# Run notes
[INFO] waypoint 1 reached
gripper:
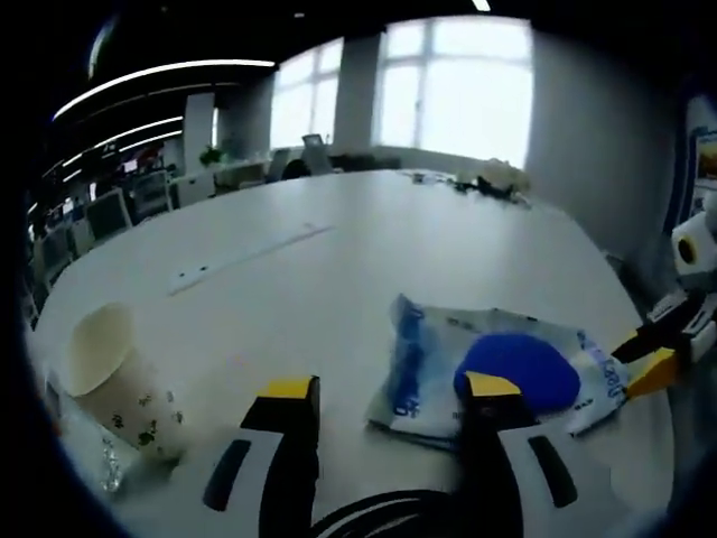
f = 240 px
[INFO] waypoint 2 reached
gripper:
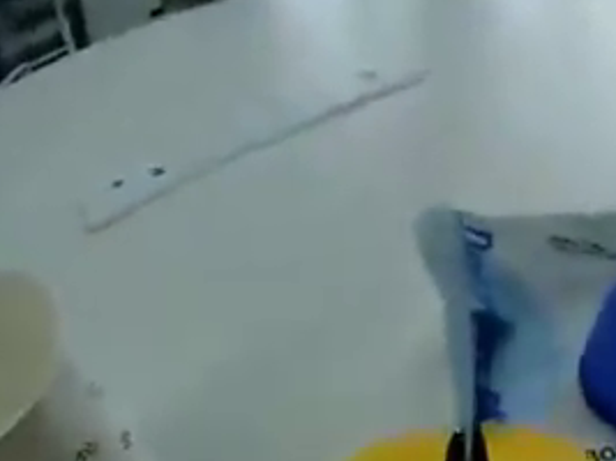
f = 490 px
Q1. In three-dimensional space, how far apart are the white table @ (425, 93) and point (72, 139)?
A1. Close to 32.0 cm.

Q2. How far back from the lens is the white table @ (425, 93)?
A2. Approximately 36.9 cm.

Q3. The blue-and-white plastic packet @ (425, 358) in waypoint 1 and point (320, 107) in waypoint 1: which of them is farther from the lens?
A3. That's point (320, 107) in waypoint 1.

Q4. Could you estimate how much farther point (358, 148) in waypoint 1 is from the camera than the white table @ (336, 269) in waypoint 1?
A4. It's 234.9 cm deeper.

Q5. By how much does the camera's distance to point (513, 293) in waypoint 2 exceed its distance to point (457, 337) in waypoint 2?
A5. 2.0 cm farther.

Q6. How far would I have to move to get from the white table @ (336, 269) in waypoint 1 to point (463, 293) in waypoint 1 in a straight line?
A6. Approximately 14.8 cm.

